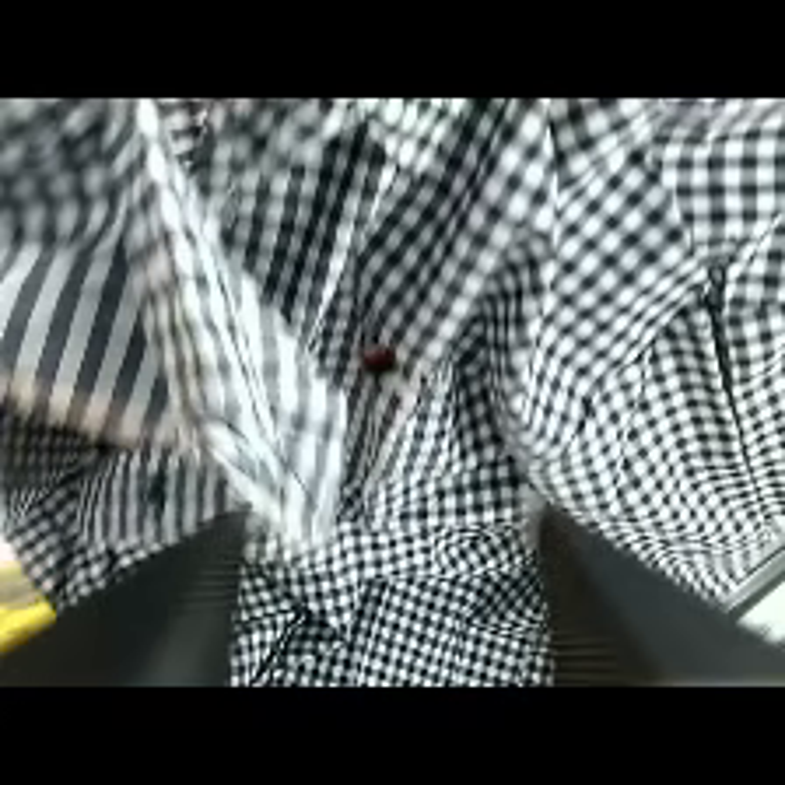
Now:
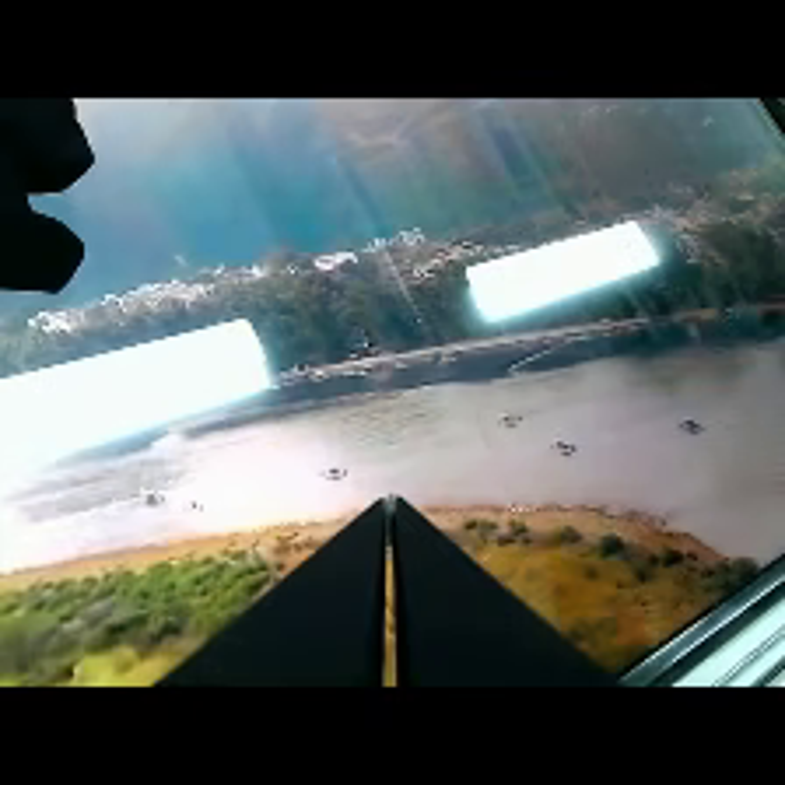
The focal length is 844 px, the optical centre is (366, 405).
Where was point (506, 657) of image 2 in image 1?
on the gripper
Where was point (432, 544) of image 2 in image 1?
on the gripper
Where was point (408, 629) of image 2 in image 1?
on the gripper
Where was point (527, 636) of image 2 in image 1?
on the gripper
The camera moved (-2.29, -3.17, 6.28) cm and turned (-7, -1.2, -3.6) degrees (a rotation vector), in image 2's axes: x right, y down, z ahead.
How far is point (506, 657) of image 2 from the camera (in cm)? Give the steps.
Same point in image 1: it moves with the camera, so can't triangulate
Depth by eye ≈ 10.4 cm
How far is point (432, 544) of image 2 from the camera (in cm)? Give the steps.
Same point in image 1: it moves with the camera, so can't triangulate
Depth by eye ≈ 13.8 cm
